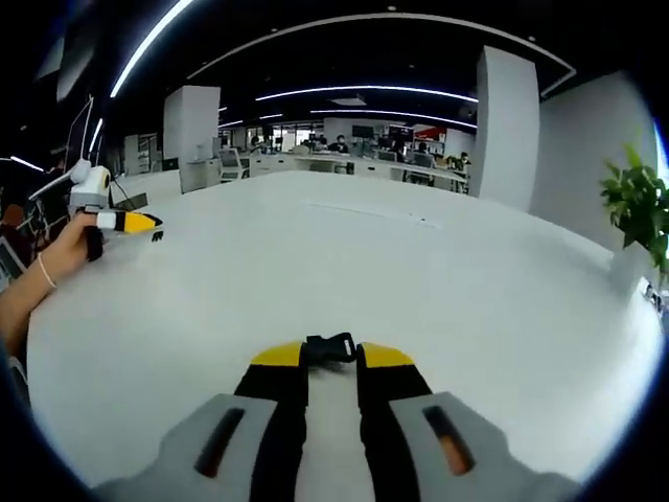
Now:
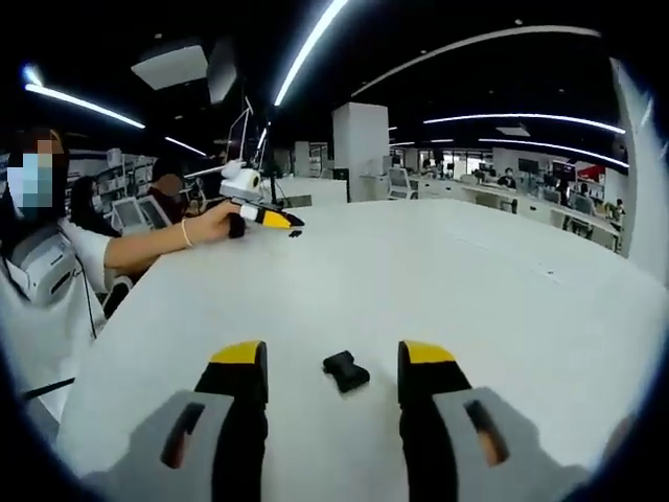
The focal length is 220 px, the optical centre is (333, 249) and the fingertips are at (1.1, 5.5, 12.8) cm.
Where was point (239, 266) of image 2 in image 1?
[111, 289]
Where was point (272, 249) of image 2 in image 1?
[138, 260]
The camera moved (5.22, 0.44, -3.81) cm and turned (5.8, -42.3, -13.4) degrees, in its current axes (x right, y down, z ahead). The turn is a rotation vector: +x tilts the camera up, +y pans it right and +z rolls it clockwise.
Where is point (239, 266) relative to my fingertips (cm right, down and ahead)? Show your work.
In image 1: (111, 289)
Lens distortion: too large to triangulate
Depth by eye ≈ 30.3 cm
Right of the camera ≈ -13.9 cm
Down from the camera ≈ 2.4 cm
From the fingertips = (right, down, depth) - fingertips = (-13.9, 2.4, 30.3) - (1.1, 5.5, 12.8) = (-15.0, -3.1, 17.5) cm
Between the fingers? no
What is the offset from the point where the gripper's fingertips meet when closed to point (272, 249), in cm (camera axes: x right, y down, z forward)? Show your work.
In image 1: (138, 260)
Lens distortion: too large to triangulate
Depth by eye ≈ 36.4 cm
Right of the camera ≈ -10.5 cm
Down from the camera ≈ -0.1 cm
From the fingertips = (right, down, depth) - fingertips = (-10.5, -0.1, 36.4) - (1.1, 5.5, 12.8) = (-11.6, -5.6, 23.6) cm
Between the fingers? no
